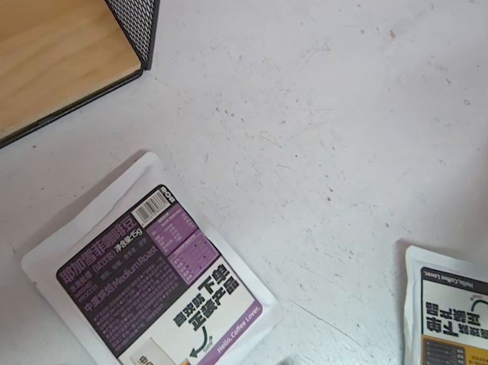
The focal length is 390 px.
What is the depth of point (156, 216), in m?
0.231
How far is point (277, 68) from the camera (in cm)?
28.4
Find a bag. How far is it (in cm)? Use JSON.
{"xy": [151, 288], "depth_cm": 22.0}
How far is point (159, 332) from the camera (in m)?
0.216
